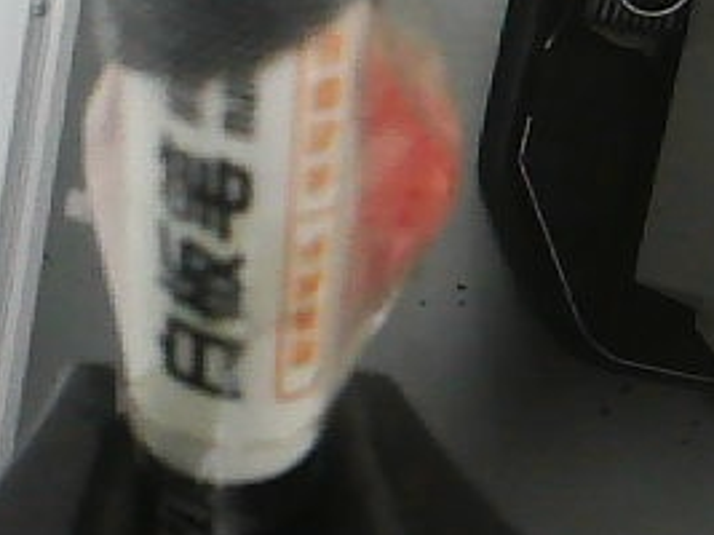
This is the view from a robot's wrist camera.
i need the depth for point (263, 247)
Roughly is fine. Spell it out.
nine centimetres
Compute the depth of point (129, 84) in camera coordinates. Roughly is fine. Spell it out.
eight centimetres
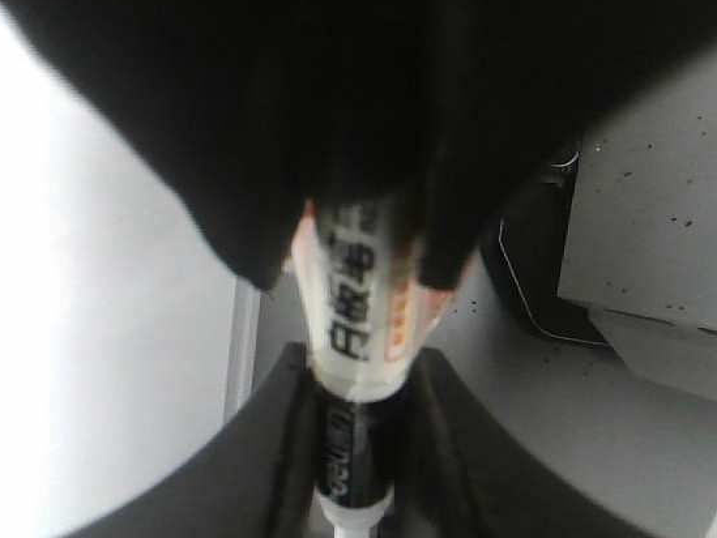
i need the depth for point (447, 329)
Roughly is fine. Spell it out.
one hundred four centimetres
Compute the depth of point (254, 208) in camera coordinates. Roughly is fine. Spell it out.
seven centimetres
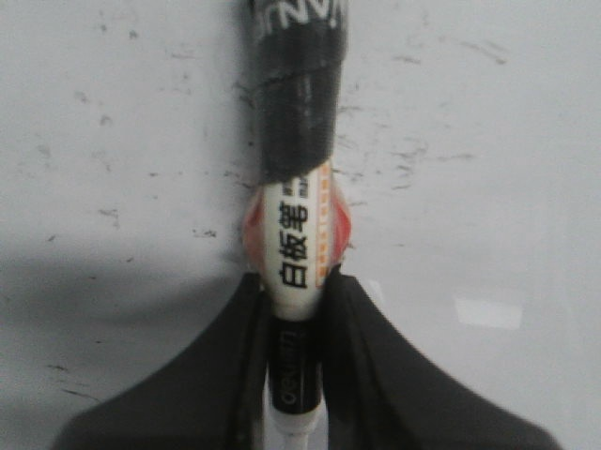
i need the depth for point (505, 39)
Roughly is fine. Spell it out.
eleven centimetres
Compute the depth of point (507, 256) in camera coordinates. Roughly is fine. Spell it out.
thirteen centimetres
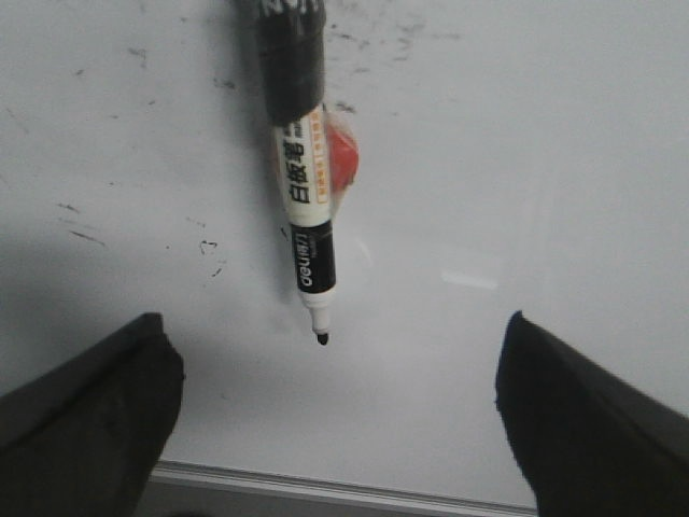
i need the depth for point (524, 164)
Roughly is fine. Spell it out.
nineteen centimetres
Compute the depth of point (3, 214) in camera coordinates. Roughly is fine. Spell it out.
twenty centimetres
